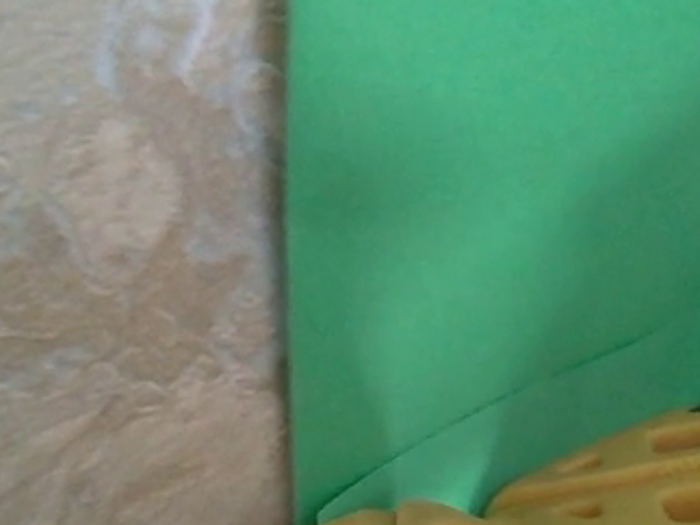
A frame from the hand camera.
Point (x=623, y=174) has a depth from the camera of 0.098 metres.
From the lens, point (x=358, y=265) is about 0.081 metres away.
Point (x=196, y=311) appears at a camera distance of 0.074 metres.
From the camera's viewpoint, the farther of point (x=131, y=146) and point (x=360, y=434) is point (x=360, y=434).
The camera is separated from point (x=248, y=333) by 0.078 metres.
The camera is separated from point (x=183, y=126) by 0.067 metres.
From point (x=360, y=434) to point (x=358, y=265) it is 0.020 metres.
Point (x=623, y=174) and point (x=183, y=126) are 0.055 metres apart.
